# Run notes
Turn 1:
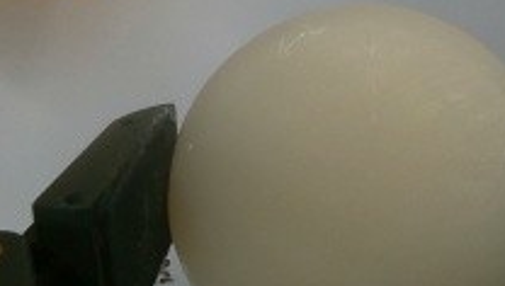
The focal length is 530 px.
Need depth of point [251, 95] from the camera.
8.9cm.
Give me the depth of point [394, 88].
8.3cm.
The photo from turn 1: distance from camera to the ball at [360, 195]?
8.4cm.
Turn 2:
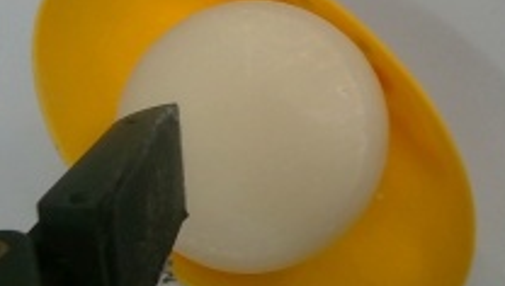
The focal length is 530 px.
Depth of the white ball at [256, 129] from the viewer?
12.4cm.
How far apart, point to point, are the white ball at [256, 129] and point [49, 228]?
6.2cm.
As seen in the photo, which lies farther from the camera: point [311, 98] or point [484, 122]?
Point [484, 122].
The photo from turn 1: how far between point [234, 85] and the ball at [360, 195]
2.8cm.
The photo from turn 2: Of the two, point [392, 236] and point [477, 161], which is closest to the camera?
Point [392, 236].
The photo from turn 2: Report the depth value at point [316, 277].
13.6cm.
